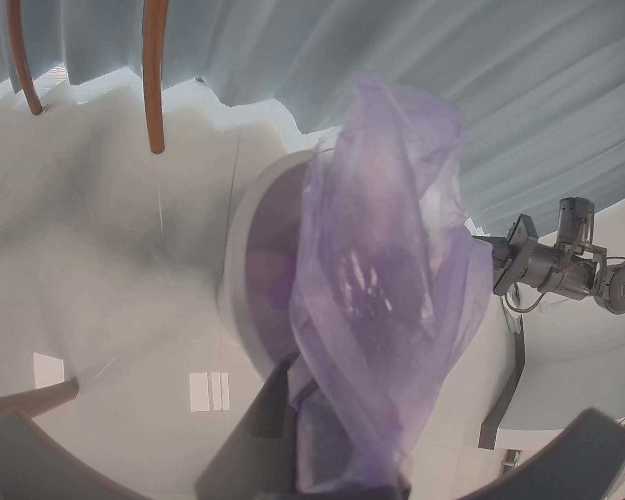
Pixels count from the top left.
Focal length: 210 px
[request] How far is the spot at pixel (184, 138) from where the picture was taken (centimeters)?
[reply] 34.4cm
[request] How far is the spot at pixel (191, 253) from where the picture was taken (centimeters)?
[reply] 30.3cm
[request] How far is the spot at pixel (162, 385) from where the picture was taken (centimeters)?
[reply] 21.3cm
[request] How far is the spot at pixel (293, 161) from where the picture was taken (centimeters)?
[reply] 15.0cm
